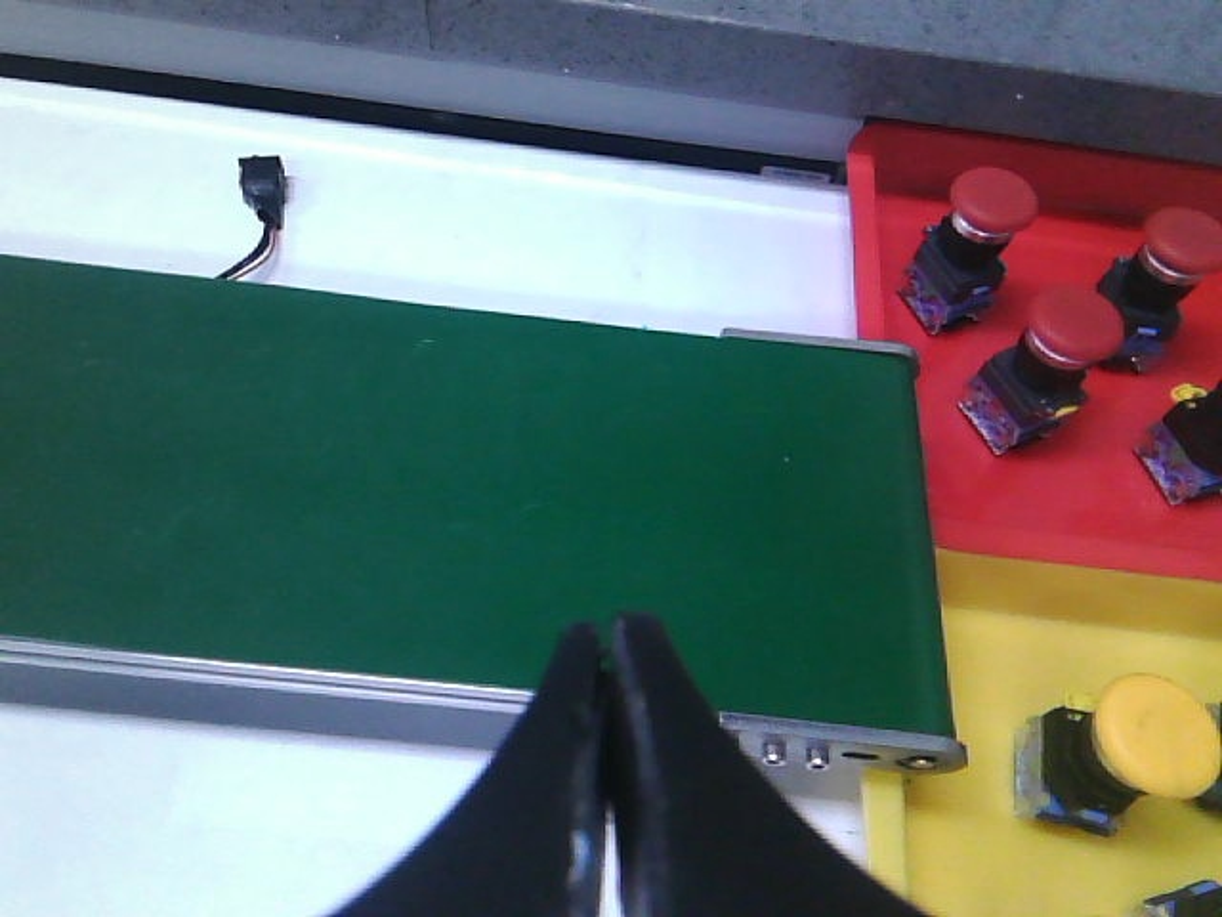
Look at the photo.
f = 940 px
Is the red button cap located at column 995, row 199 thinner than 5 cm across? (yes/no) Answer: yes
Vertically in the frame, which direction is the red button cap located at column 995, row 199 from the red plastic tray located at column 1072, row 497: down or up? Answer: up
